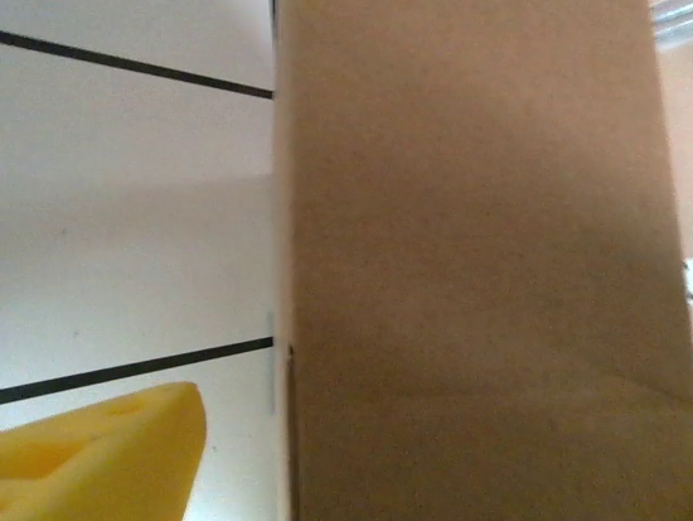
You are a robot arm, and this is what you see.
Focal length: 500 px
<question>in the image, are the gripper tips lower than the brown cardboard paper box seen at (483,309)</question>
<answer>yes</answer>
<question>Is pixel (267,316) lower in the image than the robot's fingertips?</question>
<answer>no</answer>
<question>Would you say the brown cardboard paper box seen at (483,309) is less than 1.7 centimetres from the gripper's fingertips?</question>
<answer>no</answer>
